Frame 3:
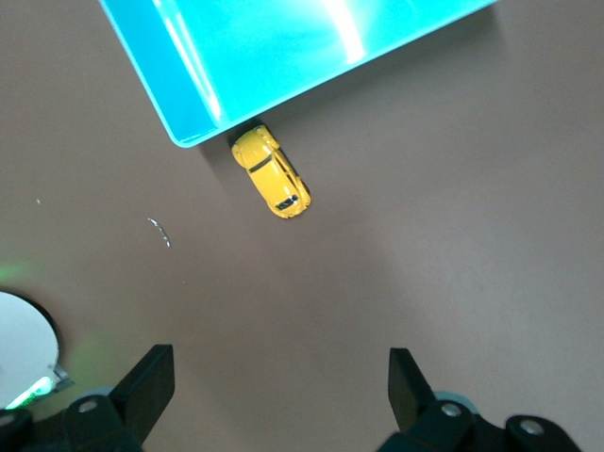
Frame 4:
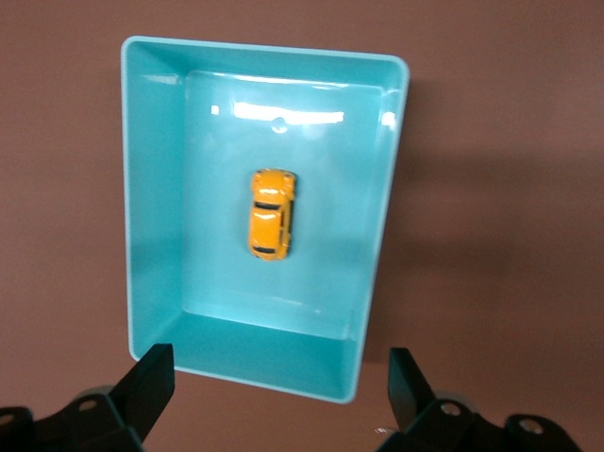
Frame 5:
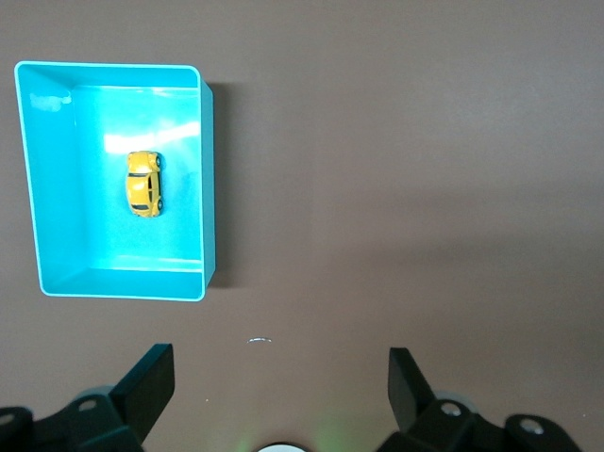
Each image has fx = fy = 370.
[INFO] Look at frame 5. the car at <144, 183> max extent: 4.1 inches.
